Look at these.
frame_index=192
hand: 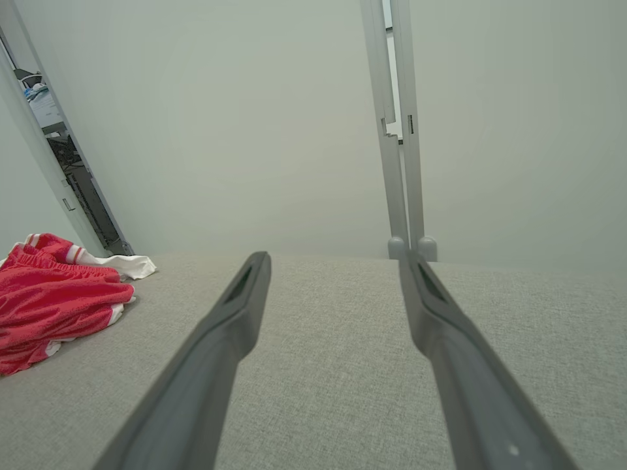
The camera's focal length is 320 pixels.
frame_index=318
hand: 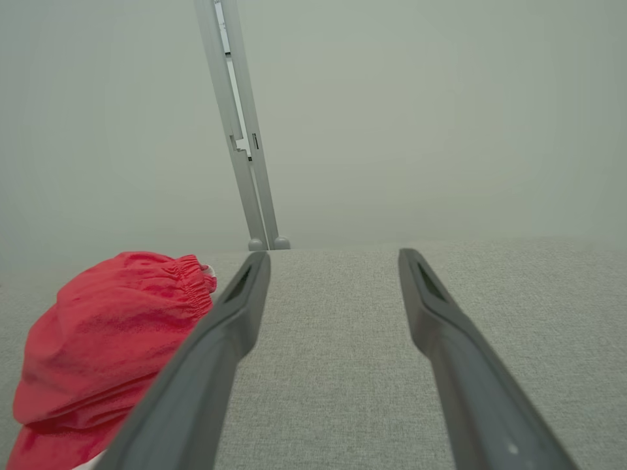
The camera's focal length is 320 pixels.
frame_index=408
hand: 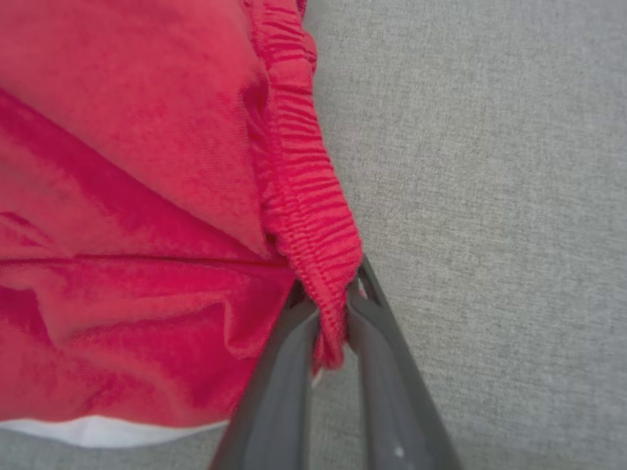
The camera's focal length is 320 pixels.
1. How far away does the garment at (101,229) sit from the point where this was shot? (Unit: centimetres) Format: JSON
{"value_cm": 9.6}
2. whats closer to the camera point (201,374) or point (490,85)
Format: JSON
{"value": "point (201,374)"}
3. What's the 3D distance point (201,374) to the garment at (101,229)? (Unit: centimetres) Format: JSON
{"value_cm": 5.3}
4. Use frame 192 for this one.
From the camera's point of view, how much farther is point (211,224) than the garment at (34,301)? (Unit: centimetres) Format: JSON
{"value_cm": 60.8}
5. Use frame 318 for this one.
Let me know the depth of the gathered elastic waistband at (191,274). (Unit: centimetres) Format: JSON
{"value_cm": 27.8}
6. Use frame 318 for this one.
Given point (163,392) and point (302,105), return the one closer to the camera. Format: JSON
{"value": "point (163,392)"}
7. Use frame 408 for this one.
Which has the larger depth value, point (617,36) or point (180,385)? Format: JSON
{"value": "point (617,36)"}
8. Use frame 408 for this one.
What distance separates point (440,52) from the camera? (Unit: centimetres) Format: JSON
{"value_cm": 15.6}
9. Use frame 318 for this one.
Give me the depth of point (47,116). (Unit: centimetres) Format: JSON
{"value_cm": 75.2}
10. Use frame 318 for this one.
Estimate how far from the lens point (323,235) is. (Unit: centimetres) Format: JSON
{"value_cm": 82.9}
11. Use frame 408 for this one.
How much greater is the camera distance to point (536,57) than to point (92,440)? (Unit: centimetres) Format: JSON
{"value_cm": 4.5}
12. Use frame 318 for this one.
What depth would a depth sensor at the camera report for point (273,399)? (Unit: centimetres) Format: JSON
{"value_cm": 25.0}
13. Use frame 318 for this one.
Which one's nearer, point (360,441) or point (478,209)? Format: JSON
{"value": "point (360,441)"}
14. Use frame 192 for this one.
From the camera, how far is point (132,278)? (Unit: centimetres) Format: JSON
{"value_cm": 52.9}
